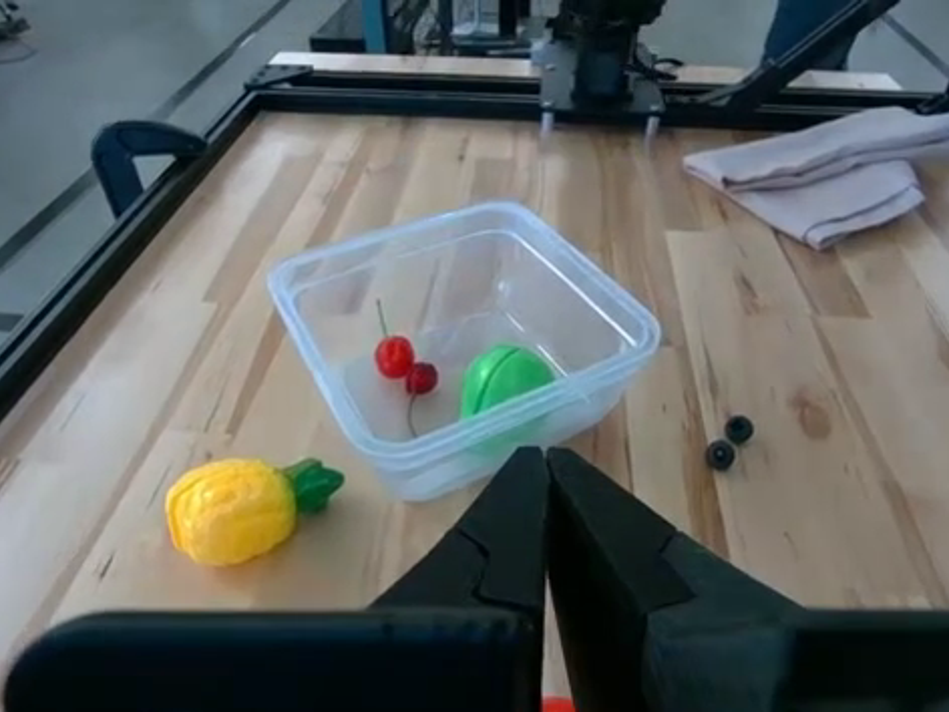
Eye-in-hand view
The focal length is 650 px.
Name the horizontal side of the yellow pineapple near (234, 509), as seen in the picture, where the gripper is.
Right
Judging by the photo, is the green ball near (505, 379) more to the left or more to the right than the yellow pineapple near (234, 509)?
Right
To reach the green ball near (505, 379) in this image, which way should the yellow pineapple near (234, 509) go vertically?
Up
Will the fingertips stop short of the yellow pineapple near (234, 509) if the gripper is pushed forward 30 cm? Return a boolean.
False
